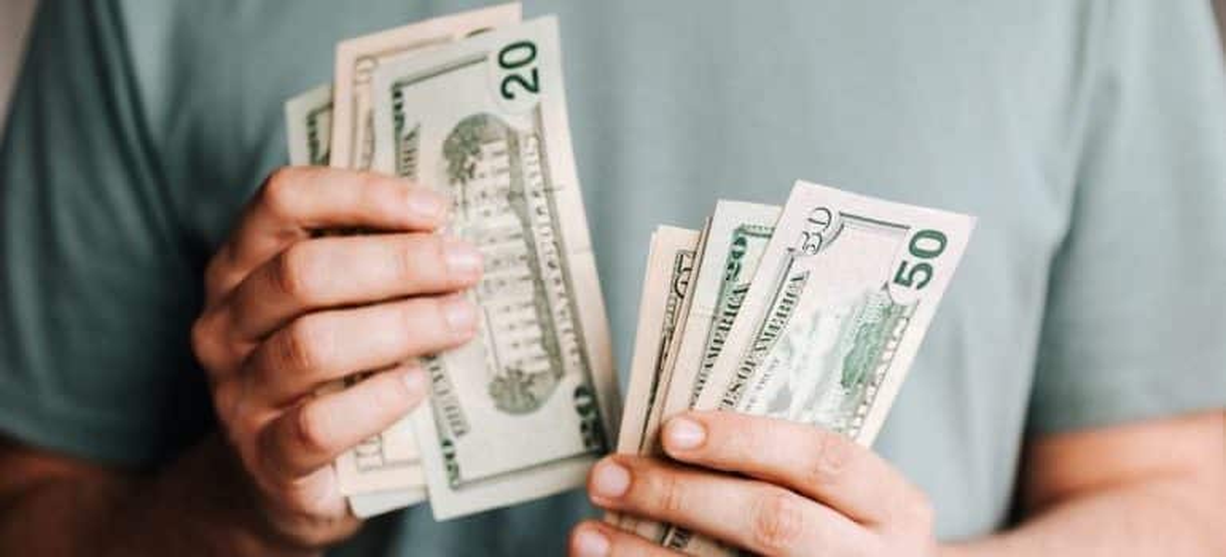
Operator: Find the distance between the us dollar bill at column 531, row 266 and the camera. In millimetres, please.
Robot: About 522 millimetres from the camera.
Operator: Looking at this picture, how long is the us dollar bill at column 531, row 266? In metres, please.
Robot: It's 0.153 metres long.
